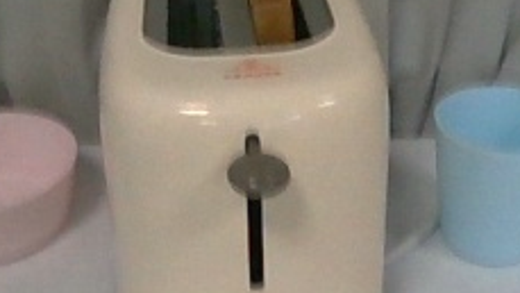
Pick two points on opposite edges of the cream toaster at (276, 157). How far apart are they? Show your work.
True size ~ 12.0 cm
Edges: (105, 157), (387, 157)
Size in the image = 387 - 105 = 282 px
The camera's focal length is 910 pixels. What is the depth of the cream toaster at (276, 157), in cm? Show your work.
Distance from the camera = focal length * true size / size in the image = 910 * 12.0 / 282 = 38.7 cm
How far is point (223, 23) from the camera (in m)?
0.44
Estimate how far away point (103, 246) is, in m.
0.54
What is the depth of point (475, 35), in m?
0.58
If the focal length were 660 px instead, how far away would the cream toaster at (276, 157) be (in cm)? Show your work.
Distance from the camera = focal length * true size / size in the image = 660 * 12.0 / 282 = 28.1 cm
